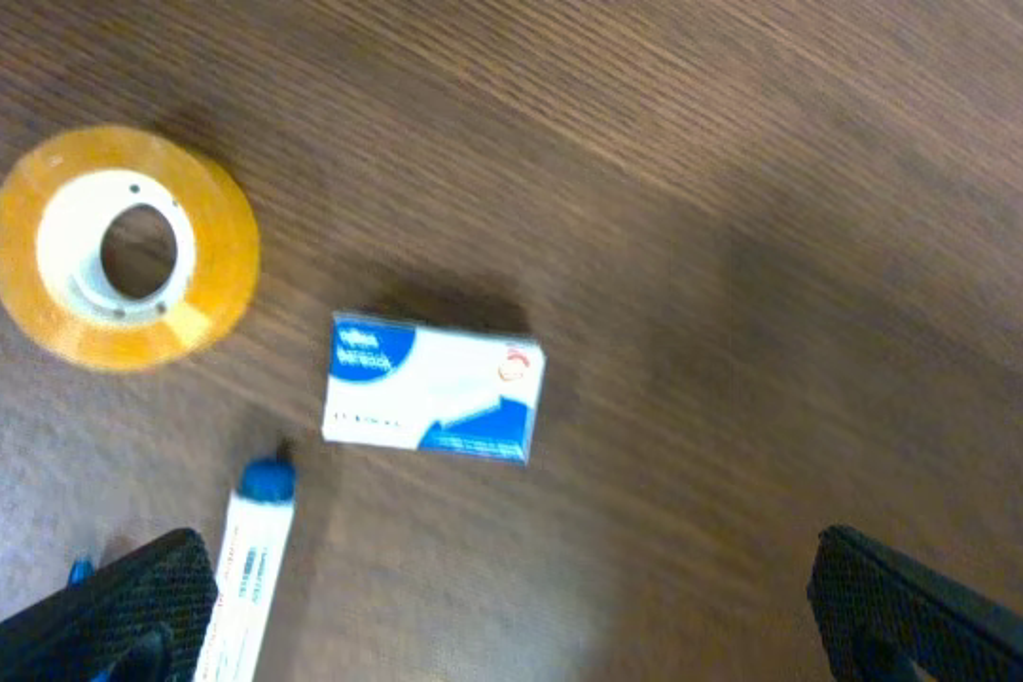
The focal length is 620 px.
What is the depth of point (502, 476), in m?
0.175
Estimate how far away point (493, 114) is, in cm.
16.4
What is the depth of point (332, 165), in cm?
16.2
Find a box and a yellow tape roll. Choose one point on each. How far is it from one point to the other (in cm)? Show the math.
Box: at (432, 389), depth ≈ 15.3 cm
Yellow tape roll: at (108, 169), depth ≈ 13.9 cm
Offset in the image plane ≈ 8.8 cm
Depth offset = 15.3 − 13.9 = 1.4 cm
Straight-line distance = √(offset in the image plane² + depth offset²) = √(8.8² + 1.4²) = 8.9 cm
